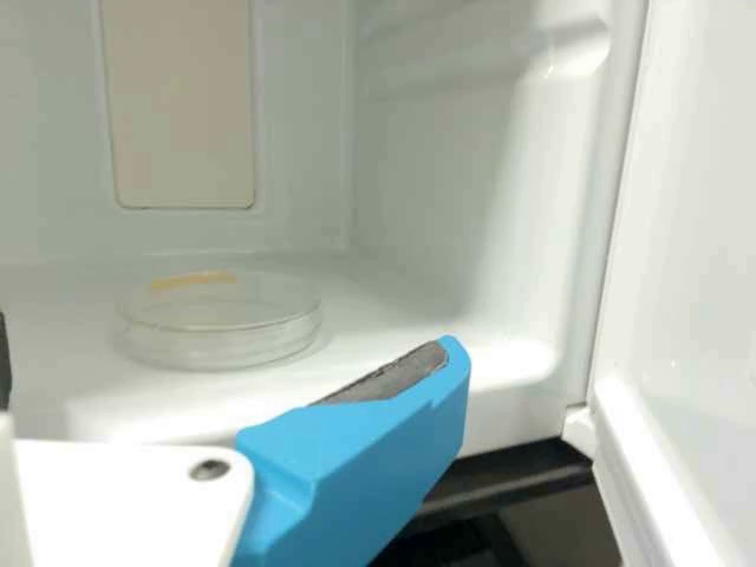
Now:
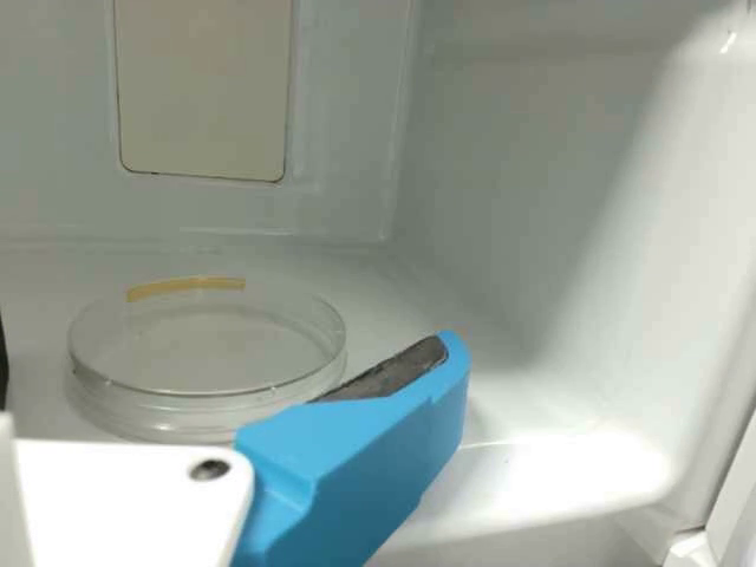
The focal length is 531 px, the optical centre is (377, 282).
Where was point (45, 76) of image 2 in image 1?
[53, 132]
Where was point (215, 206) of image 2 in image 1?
[198, 231]
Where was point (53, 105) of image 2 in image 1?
[60, 155]
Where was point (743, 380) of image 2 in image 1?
[589, 279]
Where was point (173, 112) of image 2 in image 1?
[160, 156]
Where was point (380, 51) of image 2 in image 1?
[327, 98]
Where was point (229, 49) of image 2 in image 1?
[205, 102]
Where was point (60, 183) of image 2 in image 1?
[66, 220]
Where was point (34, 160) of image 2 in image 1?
[44, 201]
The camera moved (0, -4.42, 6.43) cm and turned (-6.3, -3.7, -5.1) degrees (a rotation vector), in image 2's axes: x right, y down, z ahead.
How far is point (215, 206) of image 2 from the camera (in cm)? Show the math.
Match in image 1: (198, 231)
Lens distortion: small
With the camera's turn undone = (198, 231) rotated by (6.3, 3.7, 5.1) degrees = (240, 159)
Parallax in y = 159 − 206 = -47 px
Pixels from centre = 159 − 282 = -123 px
Depth = (focal length × move down − pixels from centre × move ahead) ÷ parallax = (531 × (-4.42) − (-123) × 6.43) ÷ (-47) = (-2347.02 − (-790.89)) ÷ (-47) = -1556.13 ÷ (-47) = 33.1 cm
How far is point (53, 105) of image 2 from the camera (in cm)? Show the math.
Match in image 1: (60, 155)
Lens distortion: small
With the camera's turn undone = (60, 155) rotated by (6.3, 3.7, 5.1) degrees = (110, 71)
Parallax in x = 110 − 53 = 57 px
Pixels from centre = 110 − 377 = -267 px
Depth = (focal length × move right − pixels from centre × move ahead) ÷ parallax = (531 × 0 − (-267) × 6.43) ÷ 57 = (0 − (-1716.81)) ÷ 57 = 1716.81 ÷ 57 = 30.1 cm
